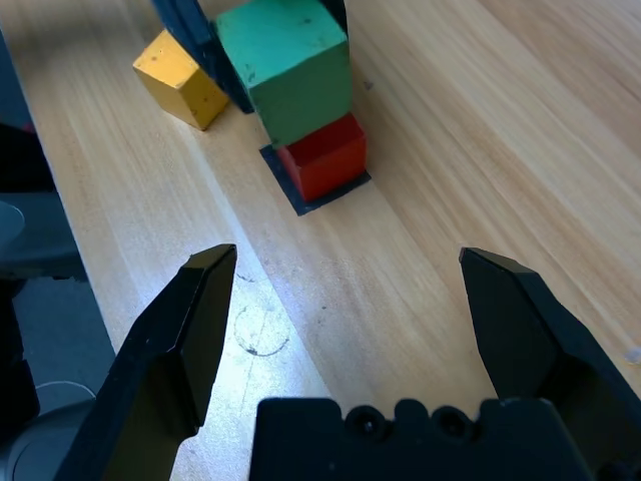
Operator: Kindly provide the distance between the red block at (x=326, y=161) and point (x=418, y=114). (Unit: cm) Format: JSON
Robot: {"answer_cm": 8.3}
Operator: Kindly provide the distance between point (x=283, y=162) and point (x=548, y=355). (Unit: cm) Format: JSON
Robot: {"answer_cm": 18.2}
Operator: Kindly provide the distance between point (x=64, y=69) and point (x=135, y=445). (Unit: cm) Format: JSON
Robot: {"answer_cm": 31.1}
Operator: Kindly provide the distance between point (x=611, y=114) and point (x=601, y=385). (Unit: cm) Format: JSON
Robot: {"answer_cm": 23.3}
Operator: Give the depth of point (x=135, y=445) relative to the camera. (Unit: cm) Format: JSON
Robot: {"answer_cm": 6.8}
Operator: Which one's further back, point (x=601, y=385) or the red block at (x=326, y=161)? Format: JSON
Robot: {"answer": "red block at (x=326, y=161)"}
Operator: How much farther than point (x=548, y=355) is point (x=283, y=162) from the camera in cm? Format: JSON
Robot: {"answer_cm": 15.5}
